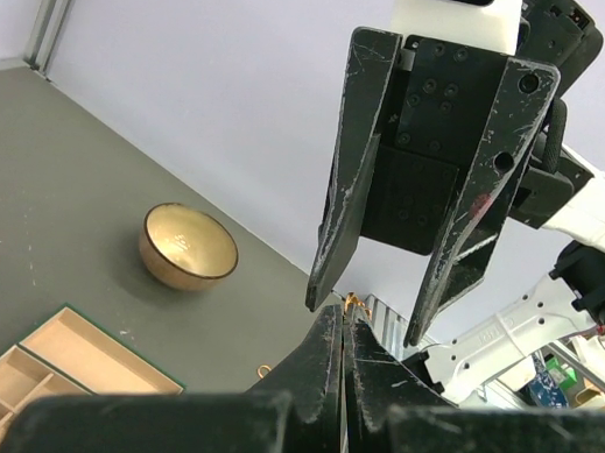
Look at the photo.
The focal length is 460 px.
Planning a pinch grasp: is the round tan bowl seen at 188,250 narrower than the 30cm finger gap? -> Yes.
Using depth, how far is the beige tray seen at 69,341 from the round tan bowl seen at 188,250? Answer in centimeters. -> Around 21.2cm.
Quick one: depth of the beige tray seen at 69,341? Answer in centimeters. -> Around 46.3cm.
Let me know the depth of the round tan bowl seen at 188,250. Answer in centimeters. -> Around 64.1cm.
